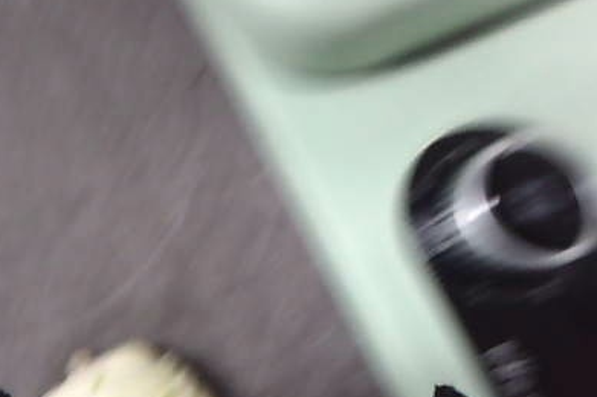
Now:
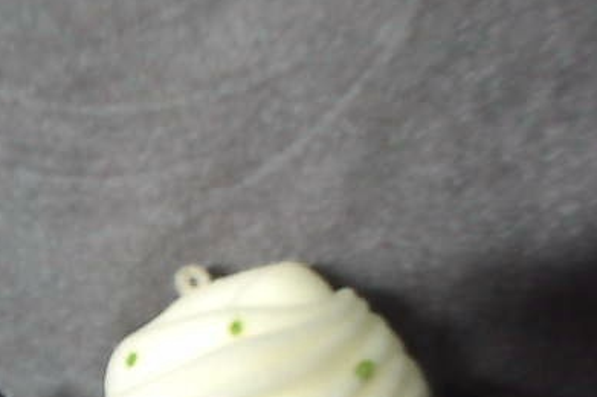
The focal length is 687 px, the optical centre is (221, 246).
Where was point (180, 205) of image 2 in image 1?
[69, 319]
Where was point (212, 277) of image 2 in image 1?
[92, 355]
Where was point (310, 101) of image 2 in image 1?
[139, 250]
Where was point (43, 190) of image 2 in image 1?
out of view
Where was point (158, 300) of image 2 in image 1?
[60, 377]
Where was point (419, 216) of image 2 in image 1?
[207, 309]
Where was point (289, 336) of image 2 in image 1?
[127, 383]
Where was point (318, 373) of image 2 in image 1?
out of view
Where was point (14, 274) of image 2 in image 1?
out of view
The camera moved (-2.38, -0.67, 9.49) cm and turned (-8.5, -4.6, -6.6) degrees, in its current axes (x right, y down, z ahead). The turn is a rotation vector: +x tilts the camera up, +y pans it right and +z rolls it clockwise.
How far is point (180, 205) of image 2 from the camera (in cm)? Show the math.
In image 1: (69, 319)
Lens distortion: small
With the camera's turn undone = (69, 319) rotated by (8.5, 4.6, 6.6) degrees = (125, 202)
Shift in x = 125 − 180 = -55 px
Pixels from centre = 125 − 221 = -96 px
Depth = (focal length × move right − pixels from centre × move ahead) / shift = (687 × (-2.38) − (-96) × 9.49) / (-55) = (-1635.06 − (-911.04)) / (-55) = -724.02 / (-55) = 13.2 cm
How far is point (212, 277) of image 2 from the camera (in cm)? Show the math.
In image 1: (92, 355)
Lens distortion: small
With the camera's turn undone = (92, 355) rotated by (8.5, 4.6, 6.6) degrees = (144, 240)
Shift in x = 144 − 212 = -68 px
Pixels from centre = 144 − 221 = -77 px
Depth = (focal length × move right − pixels from centre × move ahead) / shift = (687 × (-2.38) − (-77) × 9.49) / (-68) = (-1635.06 − (-730.73)) / (-68) = -904.33 / (-68) = 13.3 cm
